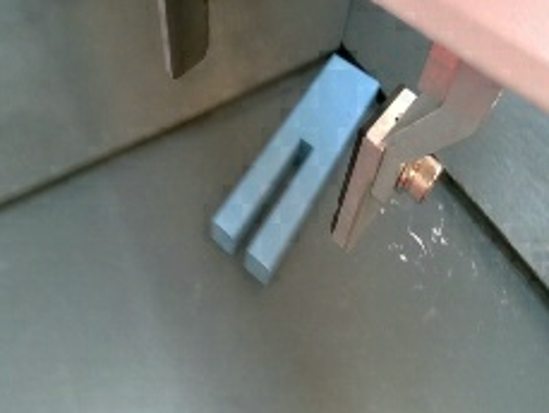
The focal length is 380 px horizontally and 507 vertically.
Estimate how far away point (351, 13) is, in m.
0.30
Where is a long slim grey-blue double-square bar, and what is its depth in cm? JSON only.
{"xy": [317, 133], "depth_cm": 25.1}
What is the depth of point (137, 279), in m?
0.21
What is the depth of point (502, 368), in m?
0.20
